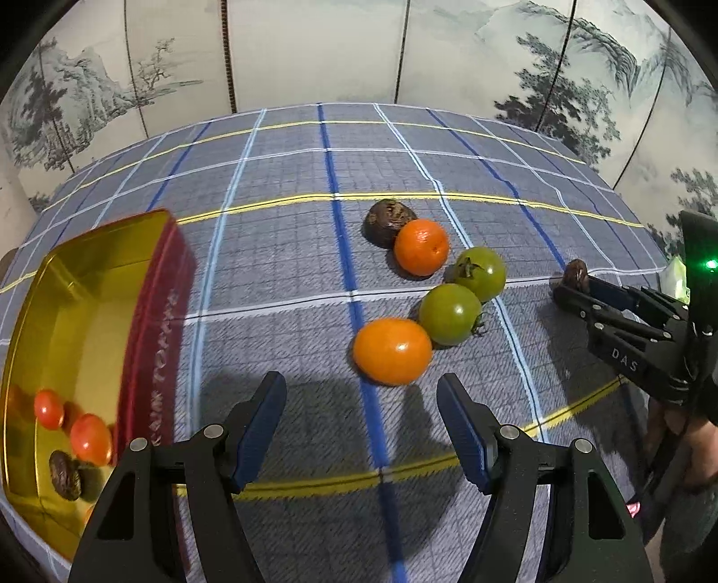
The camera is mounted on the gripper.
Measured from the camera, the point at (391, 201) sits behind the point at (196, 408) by 2.6 inches.
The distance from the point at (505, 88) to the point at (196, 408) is 40.0 inches.
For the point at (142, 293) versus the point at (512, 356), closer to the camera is the point at (142, 293).
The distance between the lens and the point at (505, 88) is 22.5 inches.
